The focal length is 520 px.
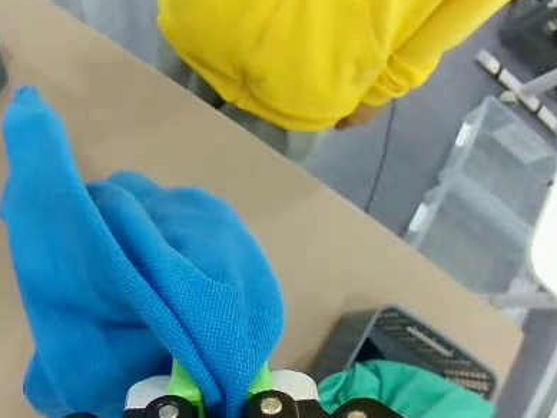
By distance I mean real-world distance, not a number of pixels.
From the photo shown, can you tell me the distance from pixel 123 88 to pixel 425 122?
142.4cm

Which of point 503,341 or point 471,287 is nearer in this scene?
point 503,341

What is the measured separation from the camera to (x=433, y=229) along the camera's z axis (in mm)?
1804

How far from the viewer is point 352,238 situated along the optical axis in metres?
0.762

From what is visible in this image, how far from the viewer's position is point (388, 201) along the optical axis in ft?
5.883

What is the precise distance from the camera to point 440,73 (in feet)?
6.414

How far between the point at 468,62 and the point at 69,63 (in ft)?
5.758

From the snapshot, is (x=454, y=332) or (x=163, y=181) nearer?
(x=163, y=181)

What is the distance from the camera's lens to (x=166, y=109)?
719mm

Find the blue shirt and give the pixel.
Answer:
(142, 287)

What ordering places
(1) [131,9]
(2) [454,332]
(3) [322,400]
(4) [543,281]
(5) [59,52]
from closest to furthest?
(3) [322,400]
(5) [59,52]
(2) [454,332]
(4) [543,281]
(1) [131,9]

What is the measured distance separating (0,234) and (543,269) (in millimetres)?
882

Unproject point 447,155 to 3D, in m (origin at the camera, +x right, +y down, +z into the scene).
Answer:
(0.638, -0.202, 1.895)

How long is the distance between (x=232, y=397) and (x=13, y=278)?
0.611 metres

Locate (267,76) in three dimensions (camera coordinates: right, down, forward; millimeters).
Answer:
(-15, -189, 728)

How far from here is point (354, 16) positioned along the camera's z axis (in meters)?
0.581

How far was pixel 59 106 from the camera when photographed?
678 mm

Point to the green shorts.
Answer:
(401, 407)

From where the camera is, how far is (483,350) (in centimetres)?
79.4
